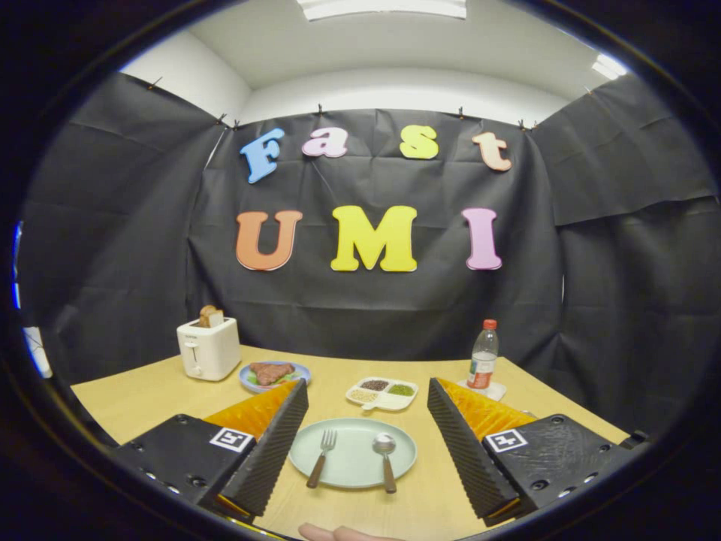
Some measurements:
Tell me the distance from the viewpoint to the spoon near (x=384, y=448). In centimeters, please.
28
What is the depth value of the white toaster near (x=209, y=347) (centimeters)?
48
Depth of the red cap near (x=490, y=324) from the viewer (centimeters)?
49
